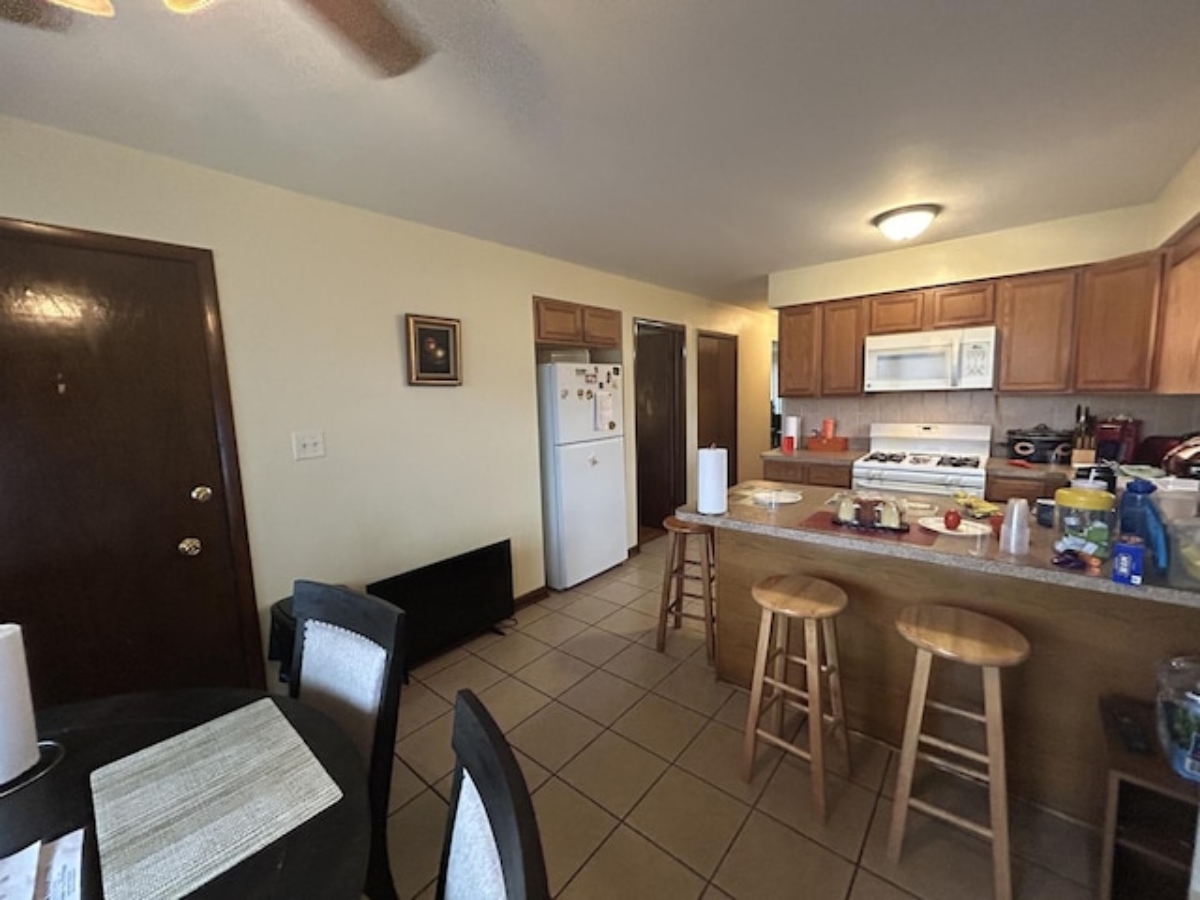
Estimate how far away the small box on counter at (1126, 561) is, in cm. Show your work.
Endpoints: (1128, 536), (1128, 585)
Real span ≈ 13.2 cm
Span in pixels = 585 - 536 = 49 px
Focal length ≈ 500 px
Distance from the camera = focal length * real span / span in pixels = 500 * 13.2 / 49 = 134.7 cm
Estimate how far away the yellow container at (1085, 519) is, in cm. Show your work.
Endpoints: (1084, 487), (1085, 556)
Real span ≈ 21.5 cm
Span in pixels = sqrt((1085 - 1084)^2 + (556 - 487)^2) = 69 px
Distance from the camera = focal length * real span / span in pixels = 500 * 21.5 / 69 = 155.8 cm
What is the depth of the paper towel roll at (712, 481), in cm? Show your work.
Endpoints: (713, 446), (712, 515)
Real span ≈ 28.9 cm
Span in pixels = sqrt((713 - 712)^2 + (515 - 446)^2) = 69 px
Distance from the camera = focal length * real span / span in pixels = 500 * 28.9 / 69 = 209.4 cm
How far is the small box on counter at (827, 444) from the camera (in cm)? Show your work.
Endpoints: (806, 442), (848, 444)
Real span ≈ 34.9 cm
Span in pixels = sqrt((848 - 806)^2 + (444 - 442)^2) = 42 px
Distance from the camera = focal length * real span / span in pixels = 500 * 34.9 / 42 = 415.5 cm
